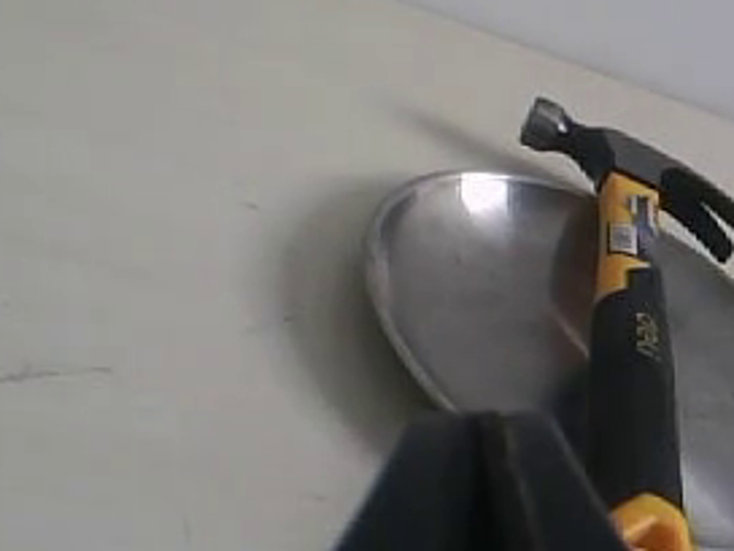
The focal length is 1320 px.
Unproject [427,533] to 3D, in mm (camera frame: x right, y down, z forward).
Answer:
(4, 18, 94)

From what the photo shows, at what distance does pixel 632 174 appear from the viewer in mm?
542

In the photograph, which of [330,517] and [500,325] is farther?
[500,325]

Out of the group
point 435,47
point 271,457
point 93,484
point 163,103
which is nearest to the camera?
point 93,484

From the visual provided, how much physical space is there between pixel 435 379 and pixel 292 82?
0.631 ft

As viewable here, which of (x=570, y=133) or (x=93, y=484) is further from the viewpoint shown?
(x=570, y=133)

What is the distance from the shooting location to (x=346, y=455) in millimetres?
410

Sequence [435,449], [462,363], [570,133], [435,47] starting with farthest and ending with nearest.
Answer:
[435,47] → [570,133] → [462,363] → [435,449]

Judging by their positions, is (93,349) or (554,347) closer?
(93,349)

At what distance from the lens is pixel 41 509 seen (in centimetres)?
35.3

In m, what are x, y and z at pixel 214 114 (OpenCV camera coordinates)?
(-0.061, -0.064, 0.533)

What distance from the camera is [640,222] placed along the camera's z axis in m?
0.51

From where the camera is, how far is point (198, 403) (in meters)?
0.40

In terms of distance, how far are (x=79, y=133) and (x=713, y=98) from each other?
39.9 cm

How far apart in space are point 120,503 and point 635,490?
0.14 metres

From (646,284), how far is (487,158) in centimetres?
14.6

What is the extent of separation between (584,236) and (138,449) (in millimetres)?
233

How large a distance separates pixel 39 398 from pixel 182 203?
11.5 cm

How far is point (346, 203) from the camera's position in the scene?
1.706 feet

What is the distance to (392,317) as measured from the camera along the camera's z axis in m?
0.45

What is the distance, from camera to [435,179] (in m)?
0.52

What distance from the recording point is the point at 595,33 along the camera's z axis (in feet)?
2.34

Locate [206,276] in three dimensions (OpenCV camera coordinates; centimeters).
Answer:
(-5.3, 0.0, 45.1)
